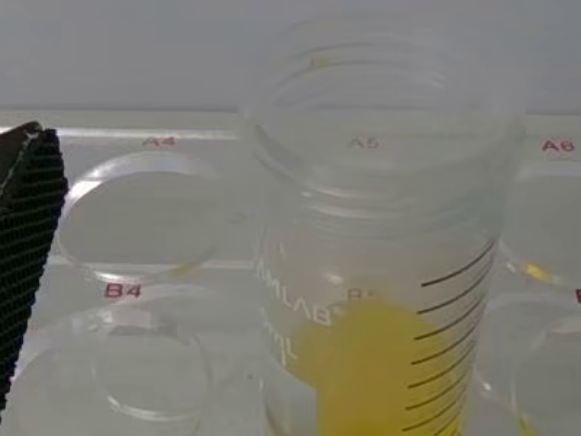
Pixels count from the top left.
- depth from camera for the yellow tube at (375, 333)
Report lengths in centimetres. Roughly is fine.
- around 11 cm
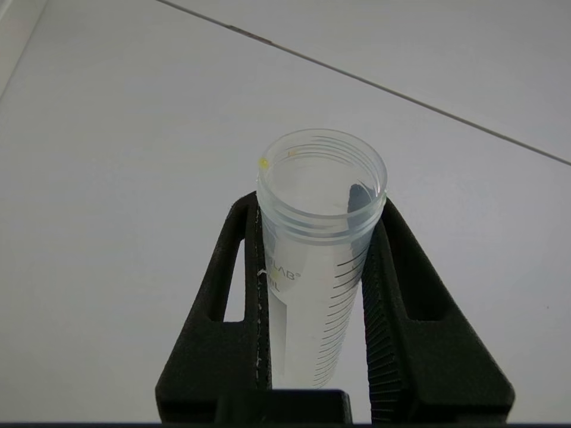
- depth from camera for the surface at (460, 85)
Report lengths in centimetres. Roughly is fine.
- around 44 cm
